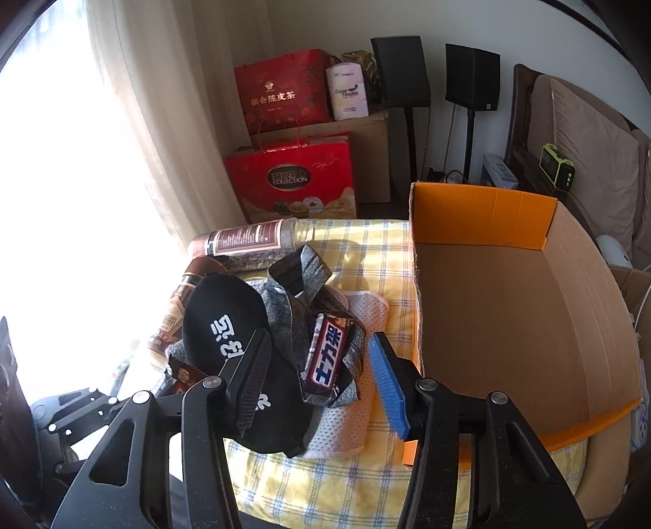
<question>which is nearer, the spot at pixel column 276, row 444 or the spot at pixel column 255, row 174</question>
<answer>the spot at pixel column 276, row 444</answer>
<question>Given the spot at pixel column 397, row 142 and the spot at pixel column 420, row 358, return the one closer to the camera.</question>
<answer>the spot at pixel column 420, row 358</answer>
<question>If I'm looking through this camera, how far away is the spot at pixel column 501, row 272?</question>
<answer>around 0.275 m</answer>
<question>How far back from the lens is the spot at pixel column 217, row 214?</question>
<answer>around 0.520 m</answer>
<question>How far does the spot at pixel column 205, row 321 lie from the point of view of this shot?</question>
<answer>around 0.225 m</answer>
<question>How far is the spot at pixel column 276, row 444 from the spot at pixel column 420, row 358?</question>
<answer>around 0.137 m</answer>
